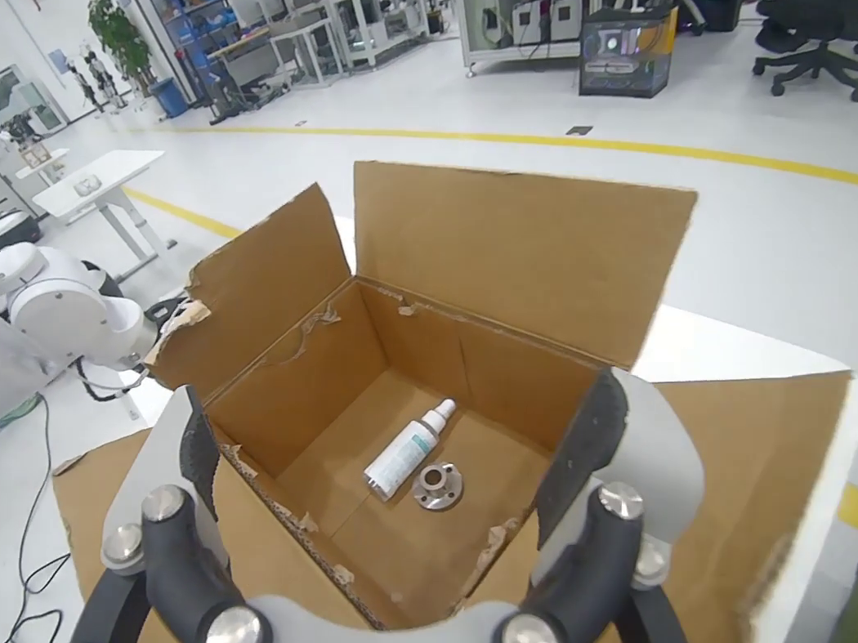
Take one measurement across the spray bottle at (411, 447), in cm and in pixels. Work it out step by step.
Real size ~ 13.7 cm
Edge pixels: (372, 489), (454, 402)
Apparent size = sqrt((454 - 372)**2 + (489 - 402)**2) = 120 px
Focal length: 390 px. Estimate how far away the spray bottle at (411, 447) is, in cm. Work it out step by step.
Depth = focal length * real size / apparent size = 390 * 13.7 / 120 = 44.5 cm
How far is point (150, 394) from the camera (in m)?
0.694
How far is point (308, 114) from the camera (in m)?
3.774
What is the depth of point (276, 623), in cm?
6.0
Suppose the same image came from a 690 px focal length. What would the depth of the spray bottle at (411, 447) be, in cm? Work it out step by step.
Depth = focal length * real size / apparent size = 690 * 13.7 / 120 = 78.8 cm
